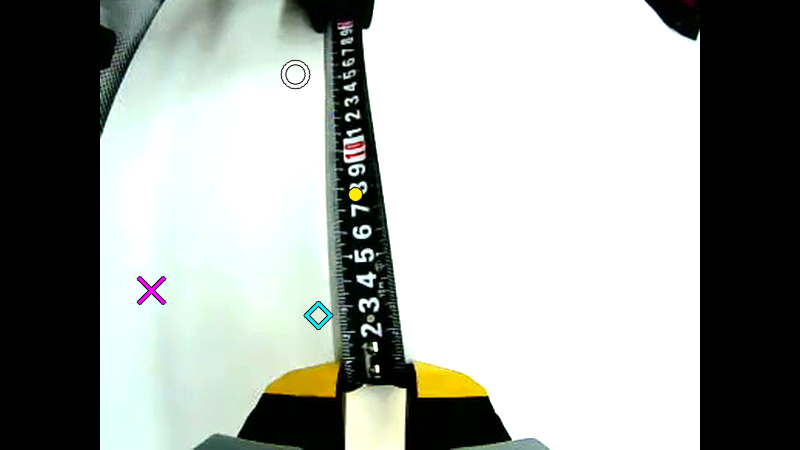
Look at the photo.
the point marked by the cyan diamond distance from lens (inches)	5.4
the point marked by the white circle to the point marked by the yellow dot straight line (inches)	3.9
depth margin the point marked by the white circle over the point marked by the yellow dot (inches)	1.6
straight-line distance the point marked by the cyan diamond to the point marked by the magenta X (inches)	3.7
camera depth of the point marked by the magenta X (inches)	5.2
